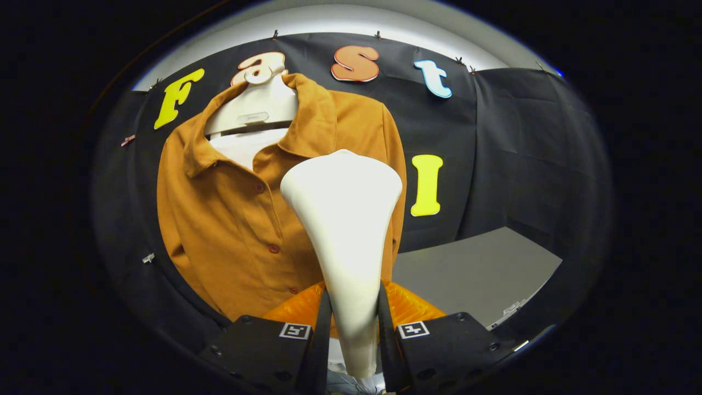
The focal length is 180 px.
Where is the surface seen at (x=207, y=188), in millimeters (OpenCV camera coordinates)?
(-200, -26, 183)

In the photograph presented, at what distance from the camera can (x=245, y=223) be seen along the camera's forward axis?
0.21 metres

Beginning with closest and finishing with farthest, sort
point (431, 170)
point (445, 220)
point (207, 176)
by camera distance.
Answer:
point (207, 176), point (431, 170), point (445, 220)

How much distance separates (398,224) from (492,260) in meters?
0.34

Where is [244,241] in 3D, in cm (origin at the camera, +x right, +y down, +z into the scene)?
(-15.6, 5.8, 21.5)

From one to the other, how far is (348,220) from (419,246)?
35.96 inches

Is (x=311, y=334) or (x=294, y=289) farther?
(x=294, y=289)

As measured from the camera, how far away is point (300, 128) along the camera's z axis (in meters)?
0.18

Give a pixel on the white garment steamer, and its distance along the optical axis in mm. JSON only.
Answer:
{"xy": [345, 219], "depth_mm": 112}

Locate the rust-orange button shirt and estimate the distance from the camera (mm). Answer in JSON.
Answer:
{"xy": [230, 219], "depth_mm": 205}

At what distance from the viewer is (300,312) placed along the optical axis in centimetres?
8.4

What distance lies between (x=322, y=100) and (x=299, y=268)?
0.27m

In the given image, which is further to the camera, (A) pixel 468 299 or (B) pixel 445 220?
(B) pixel 445 220

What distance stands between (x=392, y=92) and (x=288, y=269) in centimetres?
76.3

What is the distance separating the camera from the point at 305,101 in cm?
17.2

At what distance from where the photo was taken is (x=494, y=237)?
444 millimetres

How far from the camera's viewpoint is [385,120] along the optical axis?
22.6 centimetres

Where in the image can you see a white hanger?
(255, 107)

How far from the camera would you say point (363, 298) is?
104 mm

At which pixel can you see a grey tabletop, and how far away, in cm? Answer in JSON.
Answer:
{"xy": [477, 274], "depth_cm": 31.5}

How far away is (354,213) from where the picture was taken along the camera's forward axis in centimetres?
11.3
